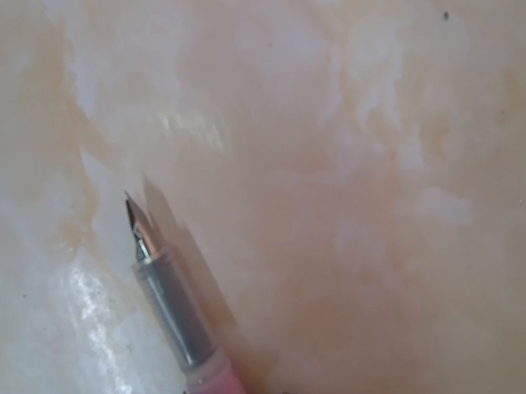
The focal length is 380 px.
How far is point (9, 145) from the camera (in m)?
0.097
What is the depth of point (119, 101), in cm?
9.4
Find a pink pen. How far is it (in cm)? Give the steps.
Pixel: (216, 389)
Endpoints: (187, 387), (230, 363)
Span in the image = √((230 − 187)² + (387 − 363)²) = 49 px
Real span ≈ 1.2 cm
Distance from the camera = focal length × real span ÷ span in the image = 380 × 1.2 ÷ 49 = 9.3 cm
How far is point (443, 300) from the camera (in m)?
0.093
